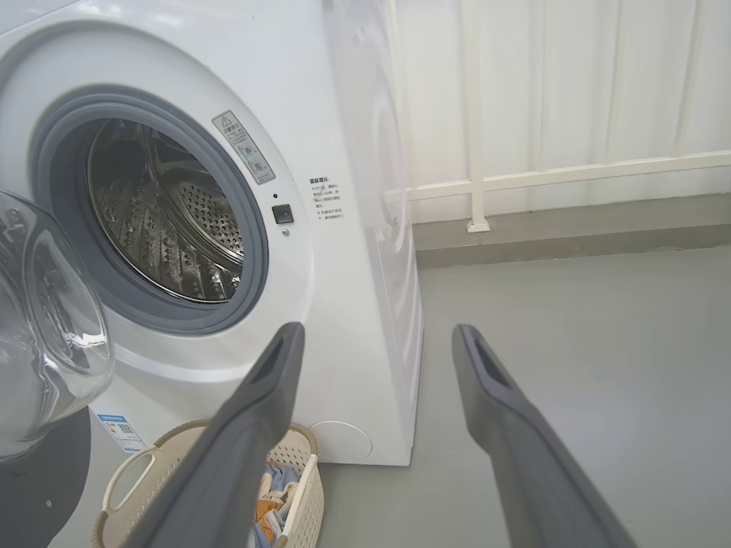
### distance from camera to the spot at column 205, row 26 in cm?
about 32.4 cm

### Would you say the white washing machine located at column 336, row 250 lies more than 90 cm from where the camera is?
nope

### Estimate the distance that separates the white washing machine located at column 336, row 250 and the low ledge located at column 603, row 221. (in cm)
about 104.7 cm

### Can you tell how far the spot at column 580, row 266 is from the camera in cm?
about 105.5 cm

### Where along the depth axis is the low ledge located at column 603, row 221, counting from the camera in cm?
about 112.3 cm

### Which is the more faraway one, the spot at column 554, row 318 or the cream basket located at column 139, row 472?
the spot at column 554, row 318

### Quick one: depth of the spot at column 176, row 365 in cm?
about 57.2 cm

